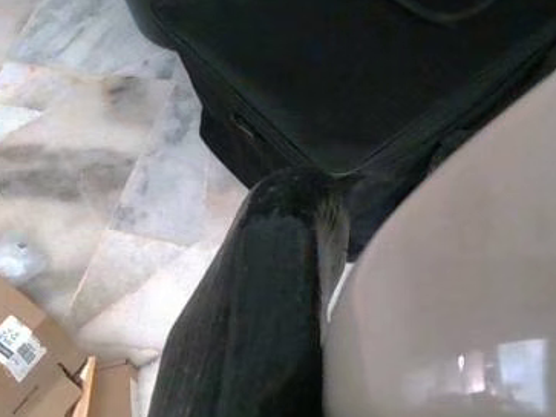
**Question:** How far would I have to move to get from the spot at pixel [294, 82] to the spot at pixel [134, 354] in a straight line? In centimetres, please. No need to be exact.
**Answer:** approx 39 cm

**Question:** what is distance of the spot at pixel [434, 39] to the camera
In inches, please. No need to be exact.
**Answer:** Maybe 29 in.

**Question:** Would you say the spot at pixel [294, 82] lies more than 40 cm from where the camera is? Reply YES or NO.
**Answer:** YES

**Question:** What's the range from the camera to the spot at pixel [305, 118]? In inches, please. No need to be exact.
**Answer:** Close to 26 in.

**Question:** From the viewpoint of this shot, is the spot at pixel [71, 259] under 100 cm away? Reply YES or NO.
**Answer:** YES

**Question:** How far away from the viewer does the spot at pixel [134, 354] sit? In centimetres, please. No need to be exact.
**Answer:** Somewhere near 80 cm.

